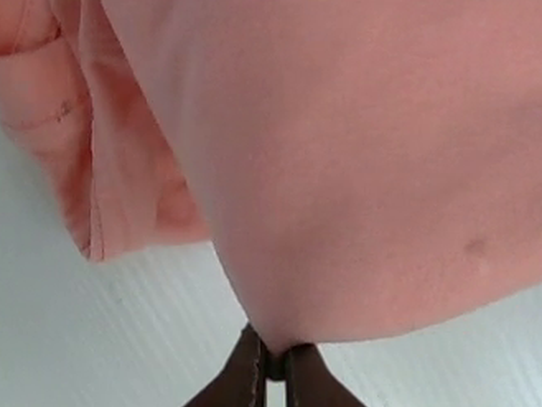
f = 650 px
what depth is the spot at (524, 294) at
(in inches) ~9.6 inches
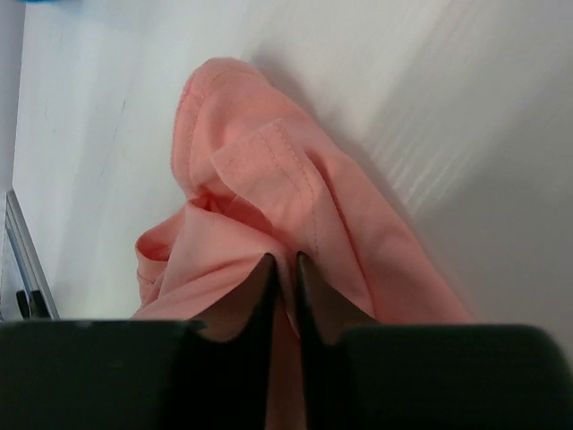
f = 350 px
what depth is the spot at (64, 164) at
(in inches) ~15.7 inches
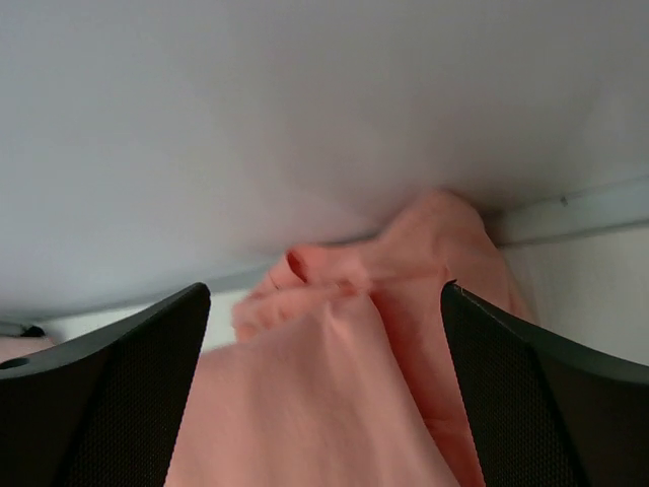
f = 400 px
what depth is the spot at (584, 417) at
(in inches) ~2.7 inches
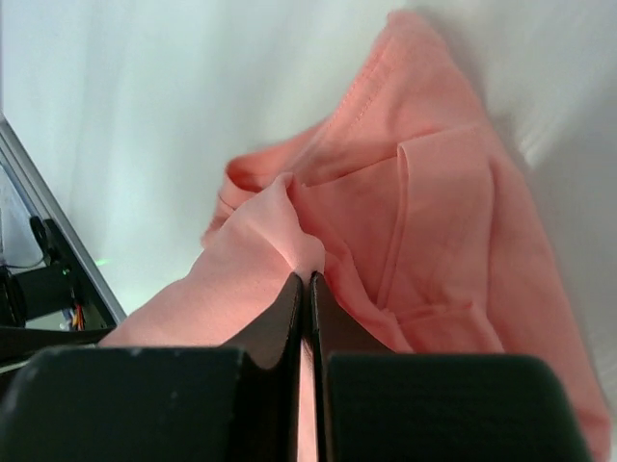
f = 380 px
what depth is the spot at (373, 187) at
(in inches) ~7.4 inches
